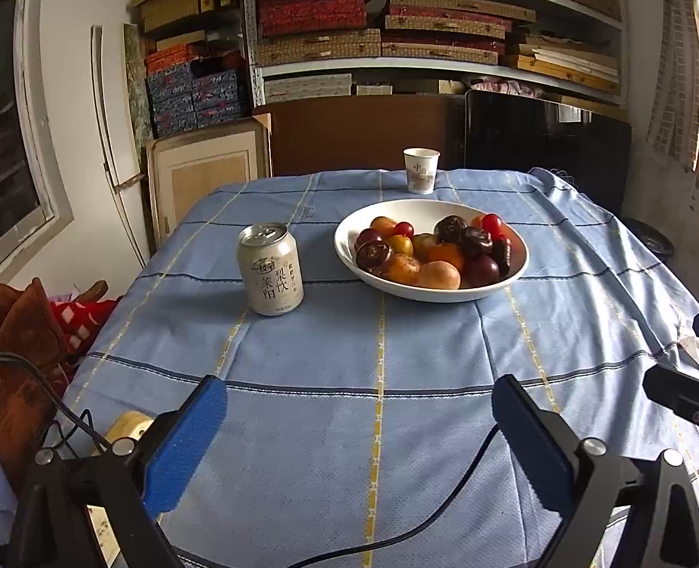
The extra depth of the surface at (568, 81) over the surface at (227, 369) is 797 mm.
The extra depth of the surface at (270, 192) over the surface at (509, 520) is 529 mm.
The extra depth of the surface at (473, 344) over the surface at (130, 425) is 121 mm.
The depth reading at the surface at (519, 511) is 160 mm.
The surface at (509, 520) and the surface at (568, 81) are 1769 mm apart.
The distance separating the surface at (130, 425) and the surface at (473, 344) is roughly 316 mm.
